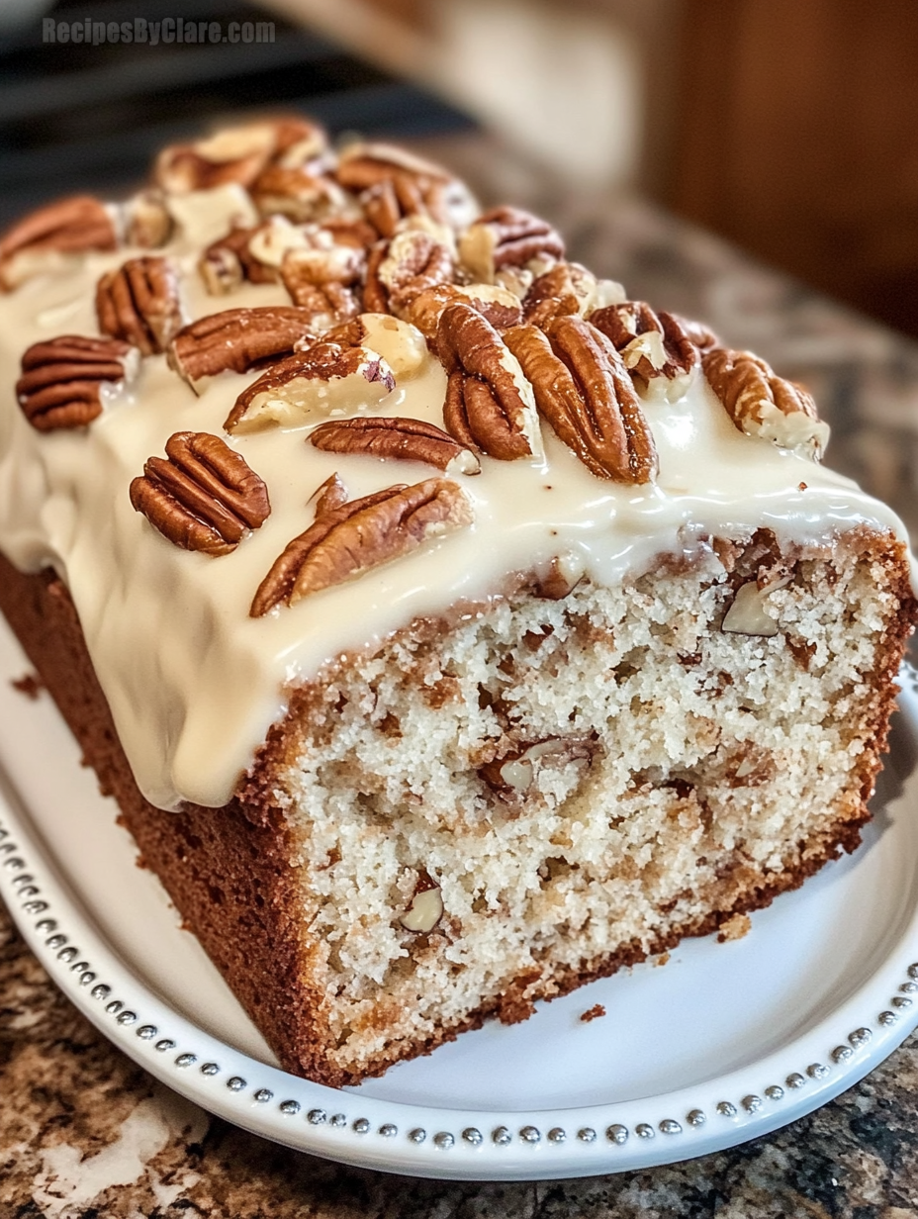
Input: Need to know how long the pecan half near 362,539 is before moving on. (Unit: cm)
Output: The estimate for the length of the pecan half near 362,539 is 3.3 cm.
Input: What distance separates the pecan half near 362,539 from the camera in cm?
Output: The distance between the lens and the pecan half near 362,539 is 28.0 cm.
